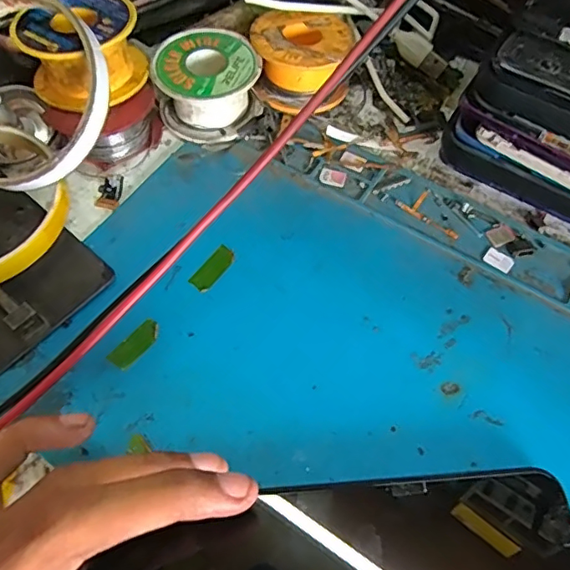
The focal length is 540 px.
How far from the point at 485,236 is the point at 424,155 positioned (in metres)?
0.055

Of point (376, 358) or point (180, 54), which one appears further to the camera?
point (180, 54)

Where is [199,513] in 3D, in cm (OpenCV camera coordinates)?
(-2.3, 6.1, 14.6)

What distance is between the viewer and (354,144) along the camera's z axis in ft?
0.917

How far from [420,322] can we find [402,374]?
2.5 cm

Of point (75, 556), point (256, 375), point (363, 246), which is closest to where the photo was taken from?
point (75, 556)

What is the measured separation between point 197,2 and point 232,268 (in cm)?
16.9

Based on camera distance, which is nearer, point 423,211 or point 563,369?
point 563,369

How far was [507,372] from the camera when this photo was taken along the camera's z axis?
22.0cm

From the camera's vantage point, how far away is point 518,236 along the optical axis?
25.3cm

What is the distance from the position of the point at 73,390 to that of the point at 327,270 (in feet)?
0.377

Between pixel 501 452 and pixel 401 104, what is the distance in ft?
0.605

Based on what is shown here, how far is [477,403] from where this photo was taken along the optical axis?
213 mm

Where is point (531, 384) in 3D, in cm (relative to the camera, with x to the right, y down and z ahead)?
(9.8, 4.0, 21.7)

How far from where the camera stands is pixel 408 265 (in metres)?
0.244

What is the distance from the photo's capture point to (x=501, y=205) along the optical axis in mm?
265

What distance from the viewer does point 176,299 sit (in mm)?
231

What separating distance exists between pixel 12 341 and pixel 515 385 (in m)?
0.200

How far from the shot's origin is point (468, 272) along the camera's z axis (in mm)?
243

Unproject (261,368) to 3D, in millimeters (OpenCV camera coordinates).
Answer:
(-9, 33, 217)

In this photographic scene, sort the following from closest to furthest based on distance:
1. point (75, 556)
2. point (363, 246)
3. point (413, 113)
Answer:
1. point (75, 556)
2. point (363, 246)
3. point (413, 113)

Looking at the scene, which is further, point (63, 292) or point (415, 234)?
point (415, 234)

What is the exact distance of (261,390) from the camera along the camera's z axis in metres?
0.212
